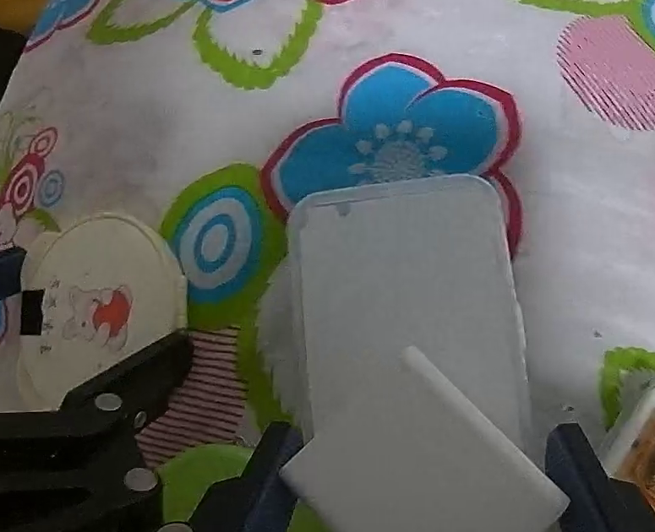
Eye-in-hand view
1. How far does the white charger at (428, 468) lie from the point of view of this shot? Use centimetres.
around 9.1 cm
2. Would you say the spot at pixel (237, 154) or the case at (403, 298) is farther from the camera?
the spot at pixel (237, 154)
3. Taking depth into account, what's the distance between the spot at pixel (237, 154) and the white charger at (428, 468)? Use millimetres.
around 134 mm
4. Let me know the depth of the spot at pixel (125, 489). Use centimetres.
around 9.8 cm
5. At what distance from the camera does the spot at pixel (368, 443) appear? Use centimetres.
around 9.5 cm
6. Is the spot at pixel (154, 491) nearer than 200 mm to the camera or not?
yes
